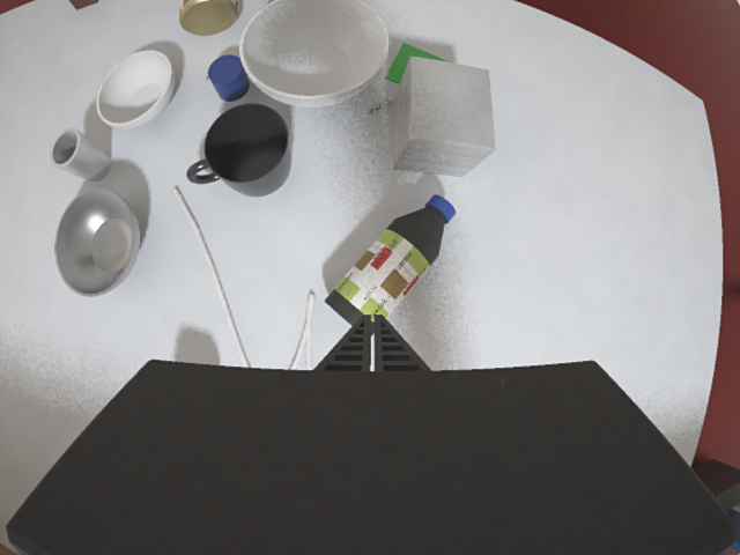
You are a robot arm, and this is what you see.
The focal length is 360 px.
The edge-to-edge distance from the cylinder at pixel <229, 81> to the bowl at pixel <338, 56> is 0.7 centimetres.
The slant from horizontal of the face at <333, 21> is 56 degrees.
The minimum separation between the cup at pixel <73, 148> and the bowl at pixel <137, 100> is 2.5 centimetres.
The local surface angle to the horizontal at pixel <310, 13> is 63 degrees.
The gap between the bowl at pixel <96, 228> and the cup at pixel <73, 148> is 2.5 centimetres.
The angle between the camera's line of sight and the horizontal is 84 degrees.
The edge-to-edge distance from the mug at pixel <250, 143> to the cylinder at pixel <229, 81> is 5.0 centimetres.
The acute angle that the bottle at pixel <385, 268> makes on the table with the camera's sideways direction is 49 degrees.
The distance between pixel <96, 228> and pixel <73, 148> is 10.2 centimetres.
